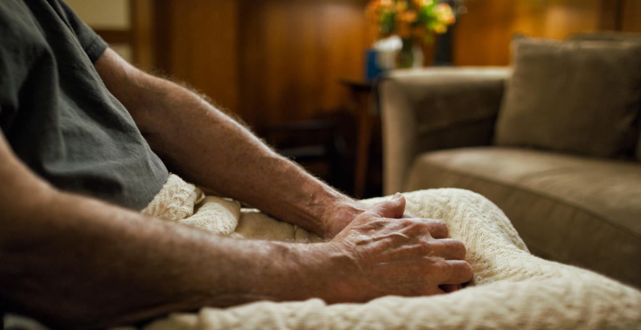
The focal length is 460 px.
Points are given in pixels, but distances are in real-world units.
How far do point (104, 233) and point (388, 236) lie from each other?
33 centimetres

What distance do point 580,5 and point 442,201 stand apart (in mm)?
2375

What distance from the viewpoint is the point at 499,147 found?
72.2 inches

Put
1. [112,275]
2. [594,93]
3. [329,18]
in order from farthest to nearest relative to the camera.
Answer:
[329,18]
[594,93]
[112,275]

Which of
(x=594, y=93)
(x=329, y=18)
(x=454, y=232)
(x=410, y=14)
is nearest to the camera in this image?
(x=454, y=232)

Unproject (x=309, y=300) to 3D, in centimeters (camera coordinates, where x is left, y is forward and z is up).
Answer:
(1, 45, -13)

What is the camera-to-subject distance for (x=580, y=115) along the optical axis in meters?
1.63

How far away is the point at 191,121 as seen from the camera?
0.80 metres

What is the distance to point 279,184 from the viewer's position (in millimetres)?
769

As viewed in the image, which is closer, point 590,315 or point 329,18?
point 590,315

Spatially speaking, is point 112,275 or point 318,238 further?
point 318,238

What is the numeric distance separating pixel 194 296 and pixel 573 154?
1611 millimetres

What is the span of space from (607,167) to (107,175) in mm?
1481

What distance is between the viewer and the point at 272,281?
470mm

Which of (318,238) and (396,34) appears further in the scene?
(396,34)

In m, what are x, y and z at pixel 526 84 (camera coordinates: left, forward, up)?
(-0.79, 1.77, 0.31)

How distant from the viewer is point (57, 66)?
56 cm

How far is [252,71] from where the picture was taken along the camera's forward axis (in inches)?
111

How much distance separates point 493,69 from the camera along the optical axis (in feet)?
6.87

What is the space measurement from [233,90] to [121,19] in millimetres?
725

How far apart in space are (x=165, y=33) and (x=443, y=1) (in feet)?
5.33

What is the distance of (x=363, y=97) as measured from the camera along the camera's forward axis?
2.46 meters

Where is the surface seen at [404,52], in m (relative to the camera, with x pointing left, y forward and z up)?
(-0.46, 2.54, 0.62)
